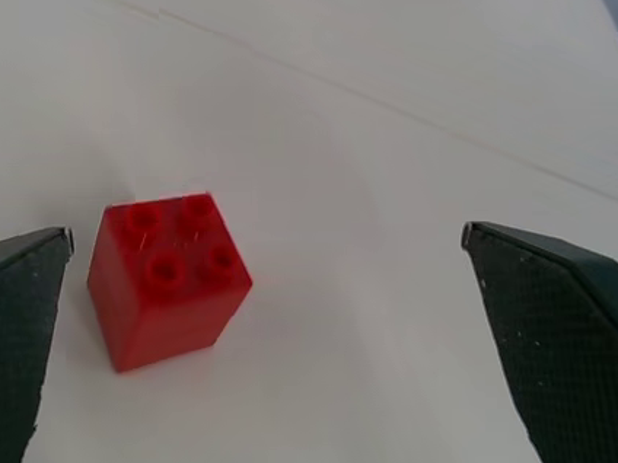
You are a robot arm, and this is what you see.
Taking depth into account, point (190, 267) and point (575, 322) are 9.7cm apart.
Taking point (172, 370) as the reference, point (557, 182) is farther away by 15.8cm.
Measured from the camera, point (575, 322) is 7.8cm away.
The distance from the camera to point (289, 92) is 27.8cm.
In camera coordinates, point (158, 328) has a depth of 14.7cm.
The camera is separated from point (232, 286) by 15.1cm.
